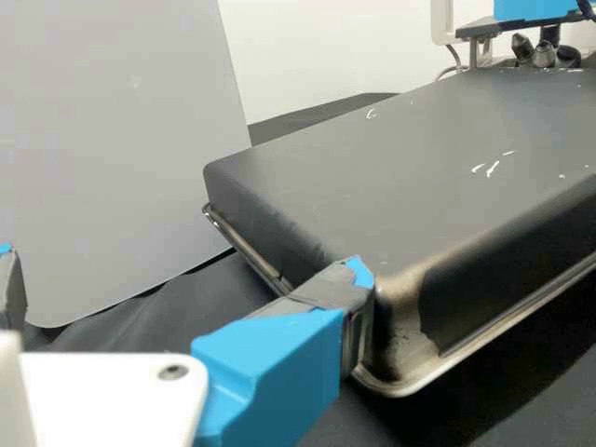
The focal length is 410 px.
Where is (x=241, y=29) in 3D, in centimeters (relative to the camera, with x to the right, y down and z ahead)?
(-15.8, -56.4, 122.5)

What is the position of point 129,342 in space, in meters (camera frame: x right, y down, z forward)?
(-0.129, 0.093, 0.327)

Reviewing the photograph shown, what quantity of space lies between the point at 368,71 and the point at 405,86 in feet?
0.504

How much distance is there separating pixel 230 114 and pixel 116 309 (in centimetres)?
21.1

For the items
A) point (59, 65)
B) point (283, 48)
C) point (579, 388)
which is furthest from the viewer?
point (283, 48)

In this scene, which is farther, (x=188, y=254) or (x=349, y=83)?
(x=349, y=83)

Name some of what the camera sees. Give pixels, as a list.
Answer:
- black tray (439, 187)

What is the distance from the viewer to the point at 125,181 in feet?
1.207

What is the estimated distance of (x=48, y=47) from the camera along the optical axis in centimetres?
31.6

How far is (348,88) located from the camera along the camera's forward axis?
1.463 m

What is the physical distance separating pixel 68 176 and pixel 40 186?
0.021 meters

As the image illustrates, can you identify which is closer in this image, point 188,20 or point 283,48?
point 188,20

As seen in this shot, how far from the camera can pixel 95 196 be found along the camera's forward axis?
35.8cm

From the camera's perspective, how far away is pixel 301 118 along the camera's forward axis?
128.6cm

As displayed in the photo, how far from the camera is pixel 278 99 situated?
1353 millimetres

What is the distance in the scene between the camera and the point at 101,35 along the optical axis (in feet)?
1.092

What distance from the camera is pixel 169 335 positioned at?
325 mm

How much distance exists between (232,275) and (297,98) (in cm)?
110.0
